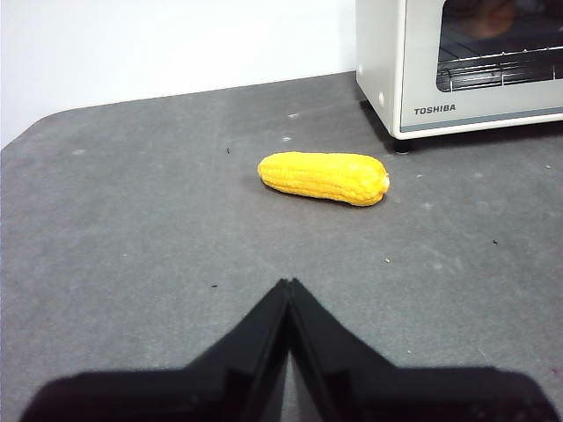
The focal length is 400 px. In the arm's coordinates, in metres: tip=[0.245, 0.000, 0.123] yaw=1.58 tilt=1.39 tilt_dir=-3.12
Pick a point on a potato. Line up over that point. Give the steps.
Potato: pixel (492, 17)
Where the gripper would land: below the image
Error right in the image ≈ 0.185 m
Error up in the image ≈ 0.301 m
Image right, in the arm's axes = (cos(yaw), sin(yaw)) = (cos(1.58), sin(1.58)) = (-0.009, 1.000)
Image up, in the arm's axes = (-sin(yaw), cos(yaw)) = (-1.000, -0.009)
Move = error right × image right + error up × image up = 0.185 × (-0.009, 1.000) + 0.301 × (-1.000, -0.009) = (-0.303, 0.182) m
Goal = tip + move = (0.245, 0.000) + (-0.303, 0.182) = (-0.058, 0.182) m
Distance to move = √((-0.303)² + 0.182²) = 0.353 m
Lined up before moving (within 0.02 m)? 0.353 ≥ 0.02, so no
